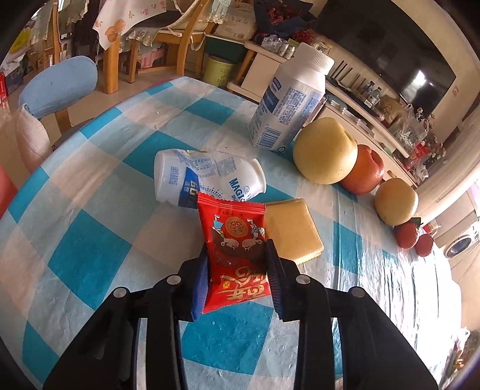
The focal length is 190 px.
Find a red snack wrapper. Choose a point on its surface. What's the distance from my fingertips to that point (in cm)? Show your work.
Where the fingertips would meet: pixel (241, 246), depth: about 13.1 cm
Red snack wrapper: pixel (237, 249), depth: about 10.6 cm
Forward = object depth - fingertip depth = 10.6 - 13.1 = -2.5 cm
Right of the fingertips: about -0.2 cm
Down from the fingertips: about -0.5 cm
Distance = sqrt(forward^2 + right^2 + down^2) = sqrt((-2.5)^2 + (-0.2)^2 + (-0.5)^2) = 2.6 cm
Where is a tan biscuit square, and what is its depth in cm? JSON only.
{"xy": [292, 231], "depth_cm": 15.1}
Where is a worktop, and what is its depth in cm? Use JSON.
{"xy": [90, 245], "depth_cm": 9.4}
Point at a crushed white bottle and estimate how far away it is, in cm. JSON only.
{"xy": [207, 182], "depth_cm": 13.6}
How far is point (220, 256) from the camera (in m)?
0.101
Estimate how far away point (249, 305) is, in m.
0.115
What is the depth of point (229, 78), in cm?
113.1
